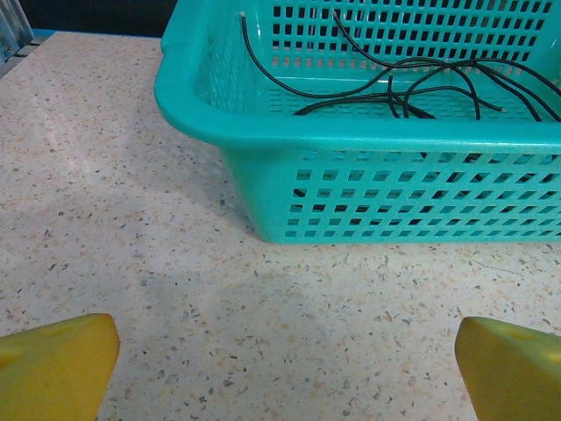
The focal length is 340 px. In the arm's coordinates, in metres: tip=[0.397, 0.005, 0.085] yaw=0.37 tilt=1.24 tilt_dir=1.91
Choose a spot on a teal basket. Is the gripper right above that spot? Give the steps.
Teal basket: pixel (351, 173)
Spot straight below the gripper: (271, 406)
Offset right in the picture: about 0.028 m
Offset up in the picture: about 0.069 m
Picture right, in the arm's axes = (cos(yaw), sin(yaw)) = (cos(0.37), sin(0.37)) = (0.932, 0.362)
Picture up, in the arm's axes = (-sin(yaw), cos(yaw)) = (-0.362, 0.932)
Move = offset right * picture right + offset up * picture up = 0.028 * (0.932, 0.362) + 0.069 * (-0.362, 0.932) = (0.001, 0.074) m
New position = tip + move = (0.397, 0.005) + (0.001, 0.074) = (0.398, 0.079) m
Distance to move = sqrt(0.001^2 + 0.074^2) = 0.074 m
Lined up (within 0.02 m)? 0.074 >= 0.02, so no
